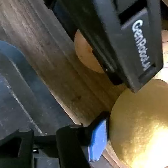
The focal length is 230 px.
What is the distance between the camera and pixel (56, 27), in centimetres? 21.9
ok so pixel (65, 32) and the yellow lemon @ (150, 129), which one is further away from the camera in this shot pixel (65, 32)
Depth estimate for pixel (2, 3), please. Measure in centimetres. 21.7
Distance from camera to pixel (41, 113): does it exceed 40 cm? no
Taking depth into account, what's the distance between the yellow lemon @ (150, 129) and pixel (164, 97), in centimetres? 2.1
